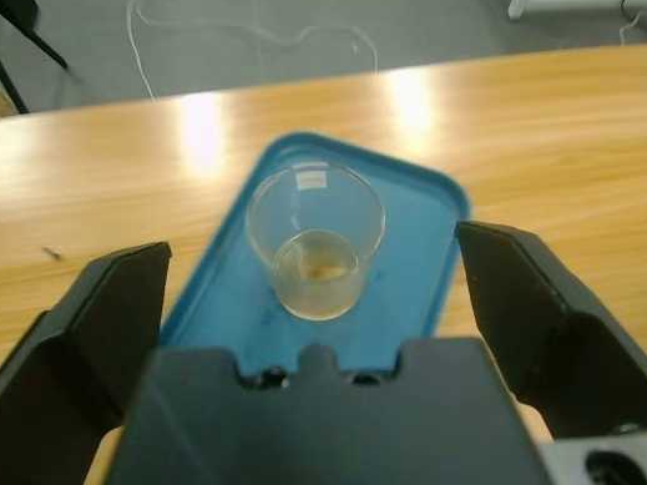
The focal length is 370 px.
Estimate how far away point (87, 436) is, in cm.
8.0
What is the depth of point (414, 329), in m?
0.253
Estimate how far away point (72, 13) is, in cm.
159.5
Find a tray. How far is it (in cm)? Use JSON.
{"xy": [227, 308], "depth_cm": 26.6}
